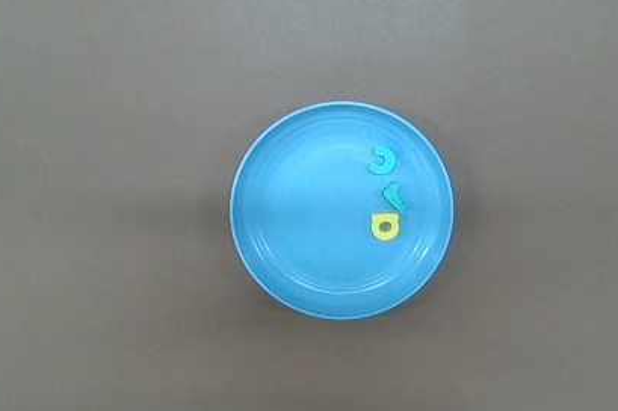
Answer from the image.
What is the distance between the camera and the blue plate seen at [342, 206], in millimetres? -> roughly 536 millimetres
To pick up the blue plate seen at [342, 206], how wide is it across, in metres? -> roughly 0.197 metres
